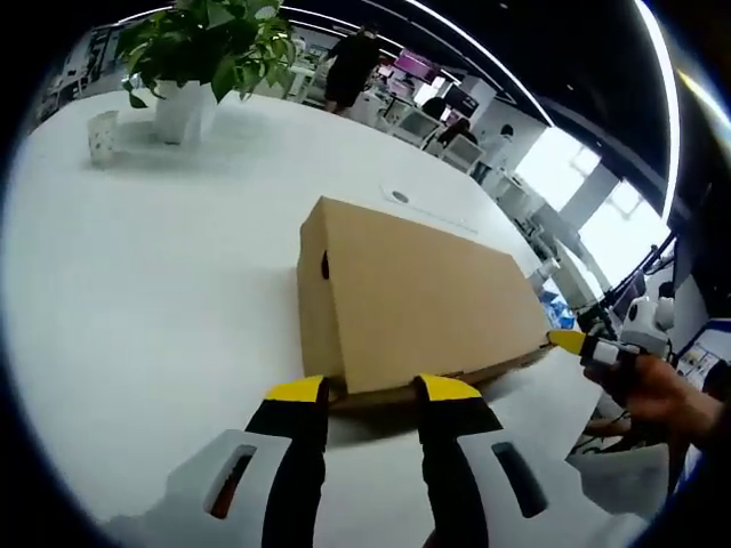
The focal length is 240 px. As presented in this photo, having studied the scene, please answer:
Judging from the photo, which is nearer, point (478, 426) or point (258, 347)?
point (478, 426)

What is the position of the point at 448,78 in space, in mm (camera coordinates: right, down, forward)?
(2135, -5598, 5073)

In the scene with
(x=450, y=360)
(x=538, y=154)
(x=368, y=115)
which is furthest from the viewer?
(x=538, y=154)

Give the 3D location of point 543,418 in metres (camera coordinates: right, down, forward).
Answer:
(0.269, 0.235, 0.260)

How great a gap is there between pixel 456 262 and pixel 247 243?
8.55 inches

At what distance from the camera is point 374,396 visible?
117 mm

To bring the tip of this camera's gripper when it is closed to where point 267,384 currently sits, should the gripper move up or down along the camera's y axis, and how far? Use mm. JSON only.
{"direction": "down", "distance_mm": 37}

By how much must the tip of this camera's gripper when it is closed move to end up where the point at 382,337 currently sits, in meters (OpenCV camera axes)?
(0.006, -0.016, 0.000)

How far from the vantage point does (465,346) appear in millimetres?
150

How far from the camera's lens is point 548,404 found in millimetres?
286

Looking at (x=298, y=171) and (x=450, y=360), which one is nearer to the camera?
(x=450, y=360)

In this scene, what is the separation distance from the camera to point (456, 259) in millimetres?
215

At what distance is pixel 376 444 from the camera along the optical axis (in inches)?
6.42

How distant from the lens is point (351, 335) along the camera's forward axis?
0.387ft

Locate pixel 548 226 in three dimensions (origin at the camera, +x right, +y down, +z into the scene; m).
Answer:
(3.259, -0.837, 3.597)

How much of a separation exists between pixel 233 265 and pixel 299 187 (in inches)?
7.49

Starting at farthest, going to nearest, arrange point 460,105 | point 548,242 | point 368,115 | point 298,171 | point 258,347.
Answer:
point 548,242
point 460,105
point 368,115
point 298,171
point 258,347

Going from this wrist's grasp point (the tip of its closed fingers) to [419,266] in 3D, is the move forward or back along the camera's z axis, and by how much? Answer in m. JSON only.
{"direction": "forward", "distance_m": 0.051}

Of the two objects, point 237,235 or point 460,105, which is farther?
point 460,105

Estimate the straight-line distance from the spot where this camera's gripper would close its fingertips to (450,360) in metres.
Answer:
0.051

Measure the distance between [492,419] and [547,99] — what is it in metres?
6.029

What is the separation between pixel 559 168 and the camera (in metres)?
3.698

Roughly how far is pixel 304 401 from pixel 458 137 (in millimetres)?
3239

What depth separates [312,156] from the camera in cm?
44.7

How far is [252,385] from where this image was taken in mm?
153

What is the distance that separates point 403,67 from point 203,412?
3.579m

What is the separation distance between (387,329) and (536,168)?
5.898 metres
